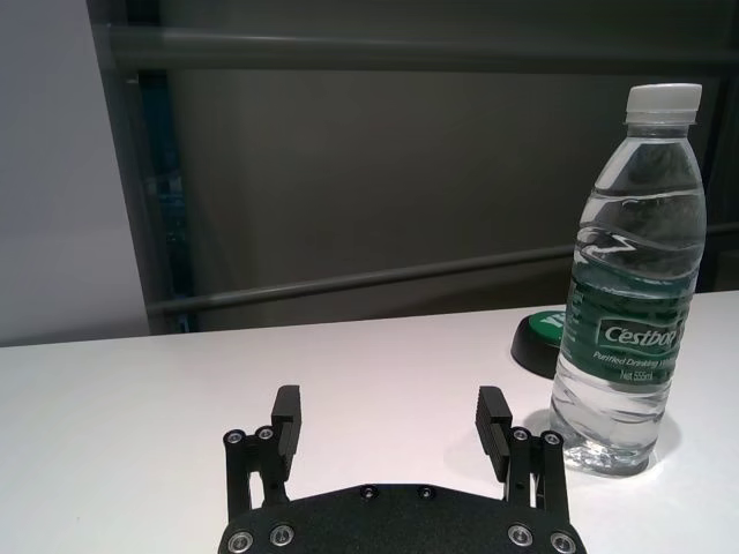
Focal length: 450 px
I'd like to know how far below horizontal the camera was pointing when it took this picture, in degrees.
19 degrees
